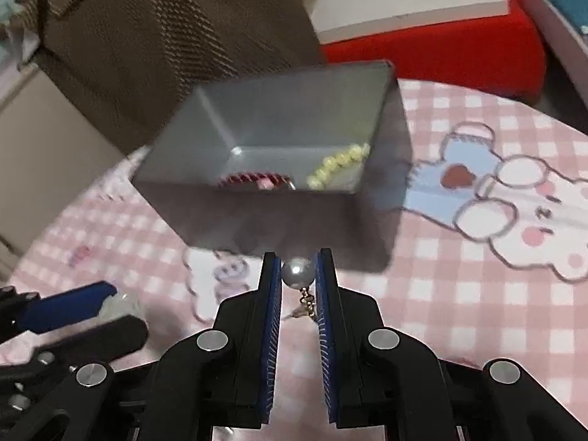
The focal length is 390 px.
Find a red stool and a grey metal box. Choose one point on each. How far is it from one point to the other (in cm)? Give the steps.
Red stool: at (495, 54), depth: about 103.7 cm
Grey metal box: at (278, 122), depth: about 27.4 cm
Gap across the image: about 70.9 cm
Depth gap = 103.7 - 27.4 = 76.3 cm
Total distance = sqrt(gap across the image^2 + depth gap^2) = sqrt(70.9^2 + 76.3^2) = 104.2 cm
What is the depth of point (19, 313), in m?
0.16
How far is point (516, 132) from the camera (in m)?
0.23
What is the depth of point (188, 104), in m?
0.26
